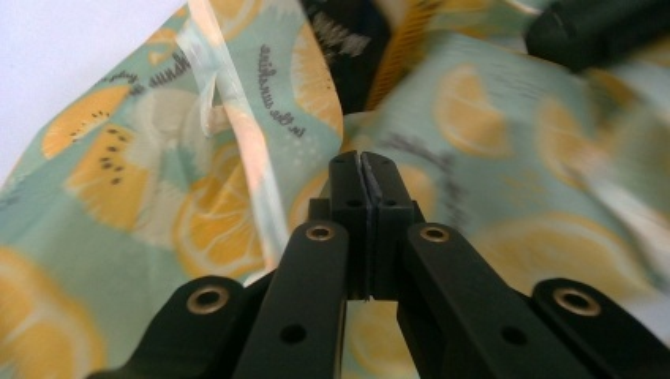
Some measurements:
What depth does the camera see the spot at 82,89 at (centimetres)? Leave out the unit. 18.0
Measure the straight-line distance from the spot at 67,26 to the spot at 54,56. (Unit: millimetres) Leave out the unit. 24
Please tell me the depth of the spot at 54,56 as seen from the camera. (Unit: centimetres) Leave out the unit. 18.5
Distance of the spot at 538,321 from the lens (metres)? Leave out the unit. 0.053
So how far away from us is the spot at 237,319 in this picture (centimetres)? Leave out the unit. 5.8
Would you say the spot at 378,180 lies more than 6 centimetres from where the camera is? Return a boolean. True
